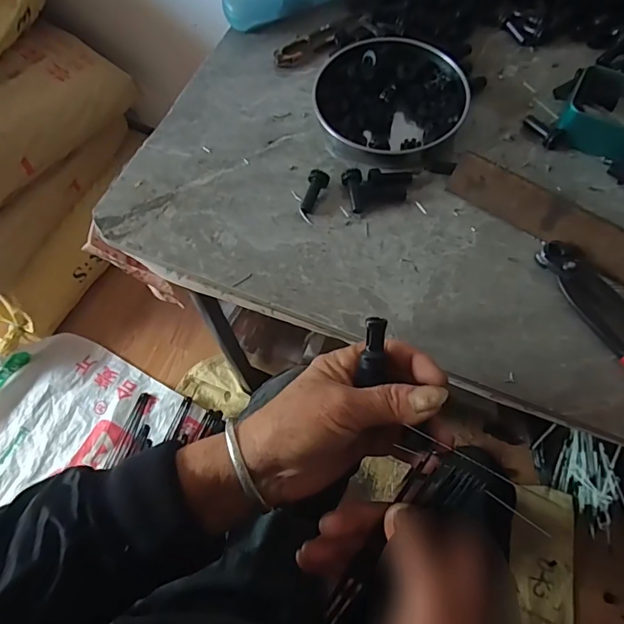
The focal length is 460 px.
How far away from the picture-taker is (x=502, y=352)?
34.7cm

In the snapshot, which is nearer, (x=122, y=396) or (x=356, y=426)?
(x=356, y=426)

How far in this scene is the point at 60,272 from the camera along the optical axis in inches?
44.15

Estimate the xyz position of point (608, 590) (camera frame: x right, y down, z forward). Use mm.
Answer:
(621, 583, 960)

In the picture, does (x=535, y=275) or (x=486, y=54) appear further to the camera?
(x=486, y=54)

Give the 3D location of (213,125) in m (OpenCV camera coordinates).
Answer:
(-0.096, -0.182, 0.449)

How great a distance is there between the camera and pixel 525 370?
341 mm

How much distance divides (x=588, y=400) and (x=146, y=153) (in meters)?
0.428

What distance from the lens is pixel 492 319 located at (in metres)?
0.358

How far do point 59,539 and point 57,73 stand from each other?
3.600 feet

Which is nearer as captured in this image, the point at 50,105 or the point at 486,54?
the point at 486,54

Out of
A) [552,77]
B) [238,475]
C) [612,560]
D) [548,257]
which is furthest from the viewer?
[612,560]

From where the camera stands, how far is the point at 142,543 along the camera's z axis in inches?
9.45

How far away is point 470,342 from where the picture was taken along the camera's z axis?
0.352 metres

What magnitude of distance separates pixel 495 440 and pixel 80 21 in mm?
1356

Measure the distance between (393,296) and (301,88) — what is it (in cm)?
25.3

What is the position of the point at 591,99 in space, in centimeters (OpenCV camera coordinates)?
(26.6, -20.2, 43.7)

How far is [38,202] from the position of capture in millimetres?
1009

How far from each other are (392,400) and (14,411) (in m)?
1.171

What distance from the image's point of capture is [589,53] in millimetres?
483

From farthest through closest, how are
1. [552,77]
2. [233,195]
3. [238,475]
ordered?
[552,77]
[233,195]
[238,475]

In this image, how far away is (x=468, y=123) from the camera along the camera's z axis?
0.445 m

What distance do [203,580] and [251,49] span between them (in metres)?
0.529
